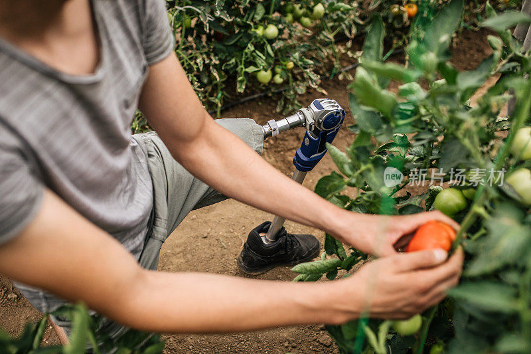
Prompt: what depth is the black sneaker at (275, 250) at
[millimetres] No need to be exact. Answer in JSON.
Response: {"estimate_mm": 1796}

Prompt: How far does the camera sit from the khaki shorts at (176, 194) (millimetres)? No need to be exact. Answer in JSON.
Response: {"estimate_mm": 1397}

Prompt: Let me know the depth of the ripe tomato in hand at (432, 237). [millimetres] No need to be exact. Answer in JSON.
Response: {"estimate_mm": 993}

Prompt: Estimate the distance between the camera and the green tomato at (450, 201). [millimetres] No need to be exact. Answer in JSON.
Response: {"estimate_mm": 1051}

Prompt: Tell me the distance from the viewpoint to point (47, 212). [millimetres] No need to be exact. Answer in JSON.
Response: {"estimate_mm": 918}

